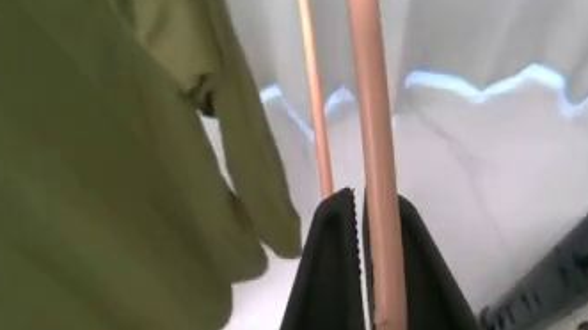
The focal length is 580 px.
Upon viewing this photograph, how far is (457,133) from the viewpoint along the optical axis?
1248 millimetres

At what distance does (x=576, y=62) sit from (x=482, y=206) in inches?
14.31

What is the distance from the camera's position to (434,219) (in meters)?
1.163

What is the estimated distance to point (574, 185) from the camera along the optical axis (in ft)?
3.895

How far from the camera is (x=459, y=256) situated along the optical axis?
112.5 centimetres

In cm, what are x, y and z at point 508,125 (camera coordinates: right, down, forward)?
(46.8, -8.6, 125.1)

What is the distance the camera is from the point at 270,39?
114.2 centimetres

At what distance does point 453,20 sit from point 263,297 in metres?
0.635

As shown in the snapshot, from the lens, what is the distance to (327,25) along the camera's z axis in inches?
42.04

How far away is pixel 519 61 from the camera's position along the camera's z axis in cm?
121.9

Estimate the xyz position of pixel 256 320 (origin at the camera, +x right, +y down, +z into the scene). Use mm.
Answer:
(-71, 298, 1087)

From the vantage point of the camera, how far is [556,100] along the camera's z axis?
4.186 feet

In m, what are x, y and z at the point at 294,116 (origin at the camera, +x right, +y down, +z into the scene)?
(0.002, -0.105, 1.287)

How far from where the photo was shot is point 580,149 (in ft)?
4.019
